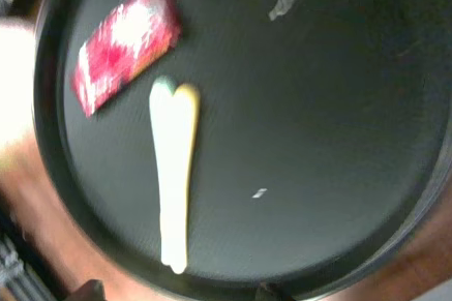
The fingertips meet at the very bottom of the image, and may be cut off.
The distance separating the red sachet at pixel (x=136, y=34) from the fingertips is 256 mm.
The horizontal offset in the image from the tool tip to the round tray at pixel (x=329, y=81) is 116 mm right.
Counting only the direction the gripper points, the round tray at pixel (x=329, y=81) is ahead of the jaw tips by 198 mm.
